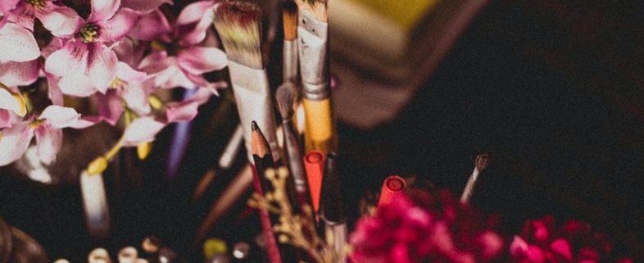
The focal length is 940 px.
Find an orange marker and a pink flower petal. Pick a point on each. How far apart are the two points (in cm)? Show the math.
Orange marker: at (315, 174), depth ≈ 43.2 cm
Pink flower petal: at (201, 60), depth ≈ 43.8 cm
Gap across the image ≈ 7.5 cm
Depth gap = 43.8 - 43.2 = 0.6 cm
Straight-line distance = √(gap across the image² + depth gap²) = √(7.5² + 0.6²) = 7.5 cm
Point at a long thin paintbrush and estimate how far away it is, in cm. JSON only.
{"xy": [293, 144], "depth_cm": 42.5}
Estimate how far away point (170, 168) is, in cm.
51.1
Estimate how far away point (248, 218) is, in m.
0.510
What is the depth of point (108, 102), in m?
0.435
